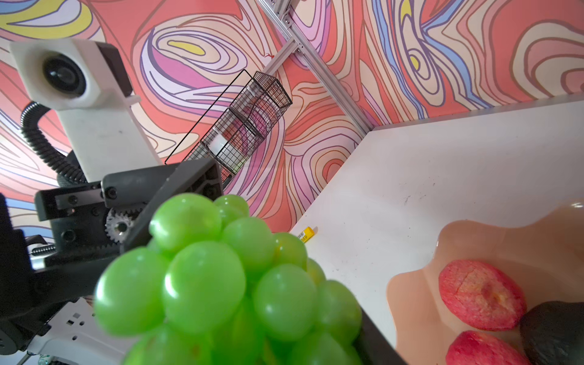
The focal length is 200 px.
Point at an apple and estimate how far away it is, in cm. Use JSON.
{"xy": [480, 294], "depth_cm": 17.8}
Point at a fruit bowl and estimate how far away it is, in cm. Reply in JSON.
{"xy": [474, 240], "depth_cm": 22.1}
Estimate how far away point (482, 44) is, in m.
0.351
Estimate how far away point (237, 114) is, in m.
0.602
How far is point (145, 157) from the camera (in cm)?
14.5
